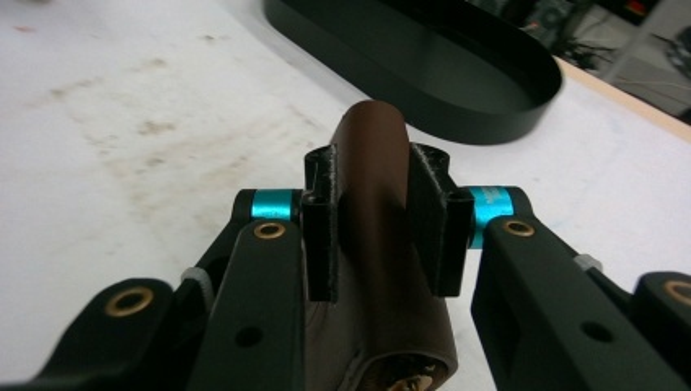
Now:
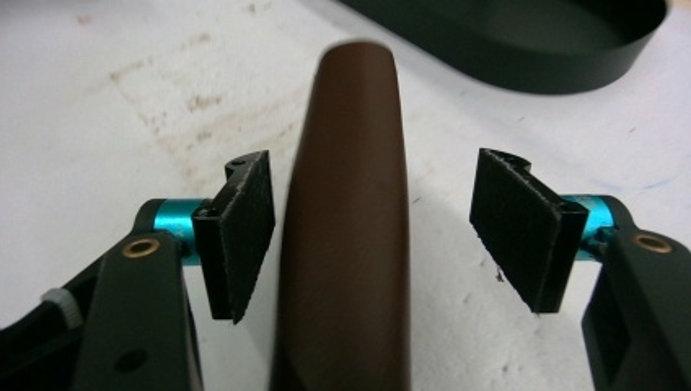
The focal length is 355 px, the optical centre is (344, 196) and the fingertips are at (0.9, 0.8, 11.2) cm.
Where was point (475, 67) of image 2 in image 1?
[412, 115]
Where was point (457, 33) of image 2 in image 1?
[398, 85]
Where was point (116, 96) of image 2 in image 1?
[59, 114]
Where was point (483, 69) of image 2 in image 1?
[419, 117]
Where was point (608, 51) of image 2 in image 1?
[521, 113]
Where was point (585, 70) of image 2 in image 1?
[503, 127]
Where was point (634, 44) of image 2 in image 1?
[540, 108]
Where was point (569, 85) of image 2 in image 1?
[489, 138]
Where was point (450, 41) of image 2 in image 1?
[392, 91]
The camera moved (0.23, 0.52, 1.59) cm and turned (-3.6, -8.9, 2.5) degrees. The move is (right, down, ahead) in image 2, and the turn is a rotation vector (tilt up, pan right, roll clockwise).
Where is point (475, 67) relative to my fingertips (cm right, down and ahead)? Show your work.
Match in image 1: (412, 115)
Lens distortion: small
Without the rotation = (412, 115) rotated by (3.6, 8.9, -2.5) degrees = (469, 83)
Parallax in y = 83 - 67 = 16 px
Pixels from centre = 83 - 196 = -113 px
Depth = (focal length * move down - pixels from centre * move ahead) / parallax = (355 * 0.52 - (-113) * 1.59) / 16 = (184.6 - (-179.67)) / 16 = 364.27 / 16 = 22.8 cm
Right of the camera = (x - centre x) * depth / focal length = (475 - 344) * 22.8 / 355 = 8.4 cm
Down from the camera = (y - centre y) * depth / focal length = (67 - 196) * 22.8 / 355 = -8.3 cm
From the fingertips = (right, down, depth) - fingertips = (8.4, -8.3, 22.8) - (0.9, 0.8, 11.2) = (7.5, -9.1, 11.6) cm
Is that point where the fingertips would close? no
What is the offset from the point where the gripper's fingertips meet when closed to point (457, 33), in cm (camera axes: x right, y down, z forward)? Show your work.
Match in image 1: (398, 85)
Lens distortion: small
Without the rotation = (398, 85) rotated by (3.6, 8.9, -2.5) degrees = (452, 52)
Parallax in y = 52 - 33 = 19 px
Pixels from centre = 52 - 196 = -144 px
Depth = (focal length * move down - pixels from centre * move ahead) / parallax = (355 * 0.52 - (-144) * 1.59) / 19 = (184.6 - (-228.96)) / 19 = 413.56 / 19 = 21.8 cm
Right of the camera = (x - centre x) * depth / focal length = (457 - 344) * 21.8 / 355 = 6.9 cm
Down from the camera = (y - centre y) * depth / focal length = (33 - 196) * 21.8 / 355 = -10.0 cm
From the fingertips = (right, down, depth) - fingertips = (6.9, -10.0, 21.8) - (0.9, 0.8, 11.2) = (6.0, -10.8, 10.6) cm
Is that point where the fingertips would close? no
